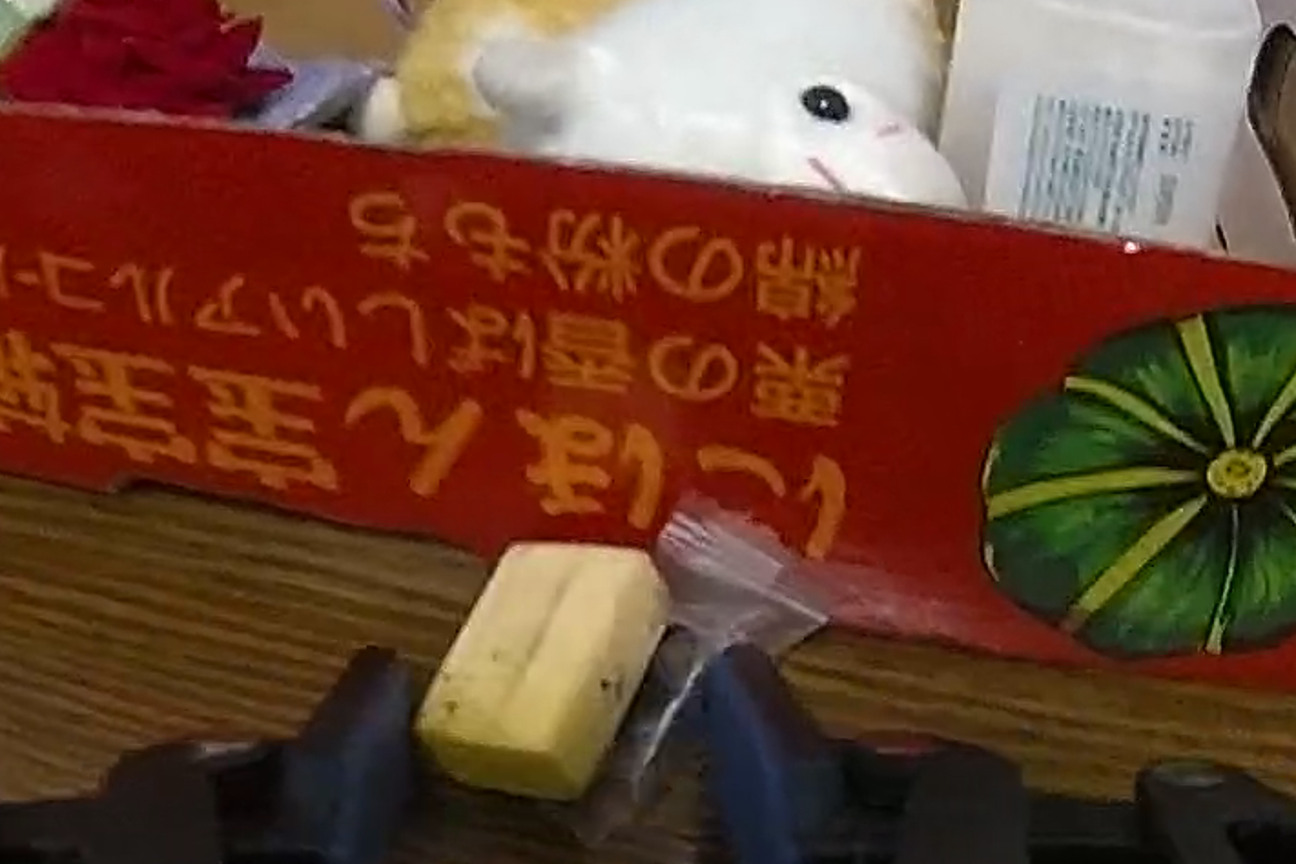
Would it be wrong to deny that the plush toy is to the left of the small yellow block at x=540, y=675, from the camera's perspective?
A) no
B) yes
A
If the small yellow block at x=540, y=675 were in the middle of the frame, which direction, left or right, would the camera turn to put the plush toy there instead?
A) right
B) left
A
